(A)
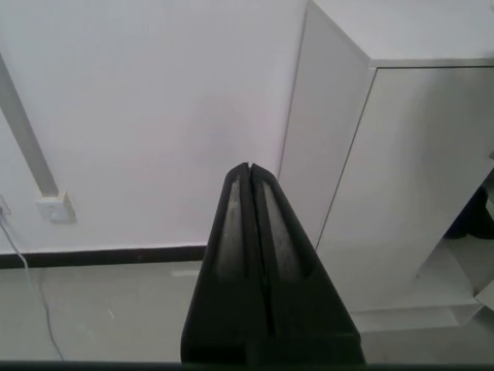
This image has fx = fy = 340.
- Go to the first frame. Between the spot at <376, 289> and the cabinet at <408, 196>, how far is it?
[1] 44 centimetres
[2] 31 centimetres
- 2
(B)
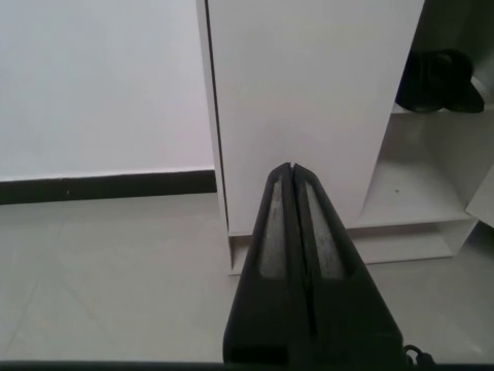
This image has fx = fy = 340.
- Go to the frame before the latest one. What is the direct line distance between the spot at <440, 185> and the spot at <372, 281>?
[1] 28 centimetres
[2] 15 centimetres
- 1
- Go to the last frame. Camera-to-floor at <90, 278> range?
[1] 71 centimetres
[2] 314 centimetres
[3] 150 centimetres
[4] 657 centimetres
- 1
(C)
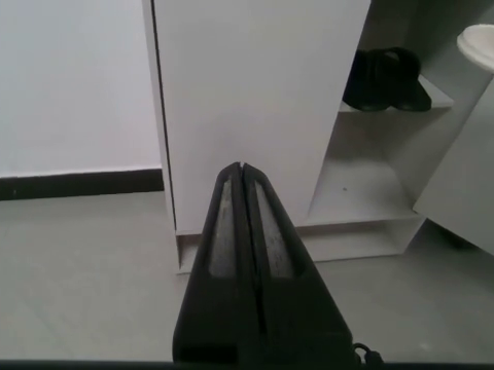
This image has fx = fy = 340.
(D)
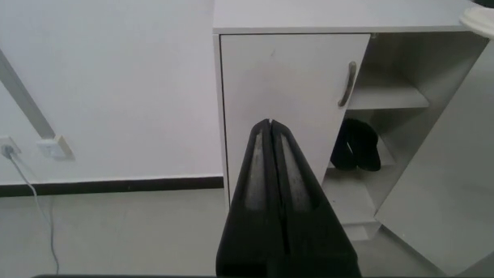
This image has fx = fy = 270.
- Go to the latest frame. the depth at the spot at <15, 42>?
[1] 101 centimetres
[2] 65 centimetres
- 2
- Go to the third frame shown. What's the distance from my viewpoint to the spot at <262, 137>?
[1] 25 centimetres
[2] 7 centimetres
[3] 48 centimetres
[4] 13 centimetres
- 3
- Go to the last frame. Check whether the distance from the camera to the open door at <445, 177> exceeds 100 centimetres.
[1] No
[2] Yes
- 1
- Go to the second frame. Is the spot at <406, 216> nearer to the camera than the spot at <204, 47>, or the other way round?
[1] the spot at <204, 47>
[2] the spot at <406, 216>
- 1
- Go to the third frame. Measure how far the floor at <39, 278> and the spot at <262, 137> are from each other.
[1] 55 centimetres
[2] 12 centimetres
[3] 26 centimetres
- 1
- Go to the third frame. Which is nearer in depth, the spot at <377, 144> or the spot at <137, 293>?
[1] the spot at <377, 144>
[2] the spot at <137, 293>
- 2
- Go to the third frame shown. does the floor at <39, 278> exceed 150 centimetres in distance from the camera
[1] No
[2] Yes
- 1
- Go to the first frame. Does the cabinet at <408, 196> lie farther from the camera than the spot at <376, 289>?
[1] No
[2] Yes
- 1
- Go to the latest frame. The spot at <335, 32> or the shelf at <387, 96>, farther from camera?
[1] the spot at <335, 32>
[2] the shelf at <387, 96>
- 2
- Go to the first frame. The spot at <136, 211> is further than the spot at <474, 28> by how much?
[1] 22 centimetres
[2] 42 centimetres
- 2
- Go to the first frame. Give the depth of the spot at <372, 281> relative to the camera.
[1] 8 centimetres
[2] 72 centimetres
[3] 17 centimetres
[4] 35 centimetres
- 2
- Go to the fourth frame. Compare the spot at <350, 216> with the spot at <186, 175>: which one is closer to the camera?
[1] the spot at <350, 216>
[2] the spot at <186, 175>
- 1
